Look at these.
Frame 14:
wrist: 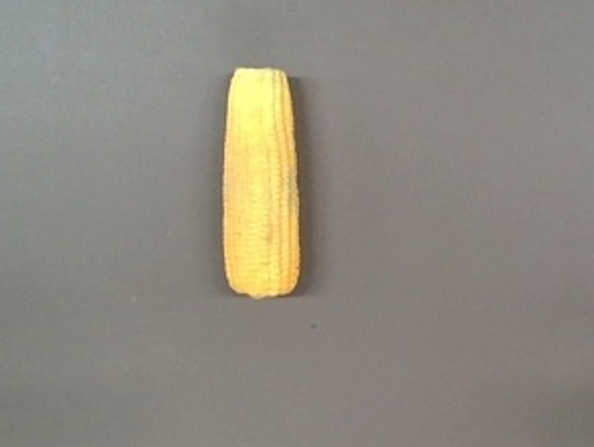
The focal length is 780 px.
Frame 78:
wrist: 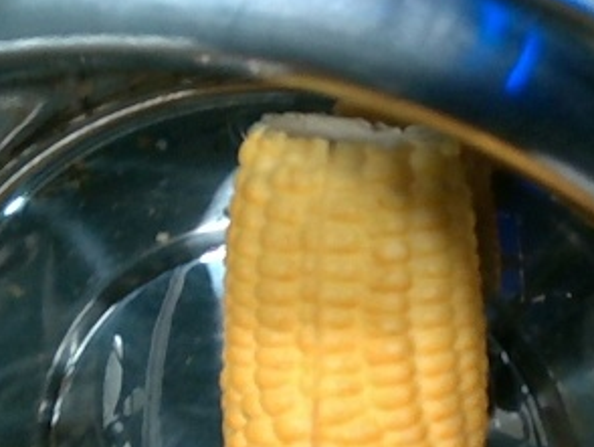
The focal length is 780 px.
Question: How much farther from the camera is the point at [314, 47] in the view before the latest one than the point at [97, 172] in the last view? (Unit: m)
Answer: 0.375 m.

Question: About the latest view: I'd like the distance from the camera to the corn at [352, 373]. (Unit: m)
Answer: About 0.118 m.

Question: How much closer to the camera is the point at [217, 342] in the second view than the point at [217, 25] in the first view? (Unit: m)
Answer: 0.368 m.

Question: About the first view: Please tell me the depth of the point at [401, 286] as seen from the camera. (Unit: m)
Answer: About 0.569 m.

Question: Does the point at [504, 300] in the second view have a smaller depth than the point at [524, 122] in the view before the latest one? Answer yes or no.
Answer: Yes.

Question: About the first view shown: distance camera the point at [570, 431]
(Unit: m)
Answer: About 0.566 m.

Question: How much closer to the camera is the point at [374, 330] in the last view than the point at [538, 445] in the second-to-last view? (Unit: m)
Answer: 0.453 m.

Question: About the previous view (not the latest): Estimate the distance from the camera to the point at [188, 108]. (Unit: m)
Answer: About 0.572 m.

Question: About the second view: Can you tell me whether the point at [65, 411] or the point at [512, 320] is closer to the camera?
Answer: The point at [512, 320].

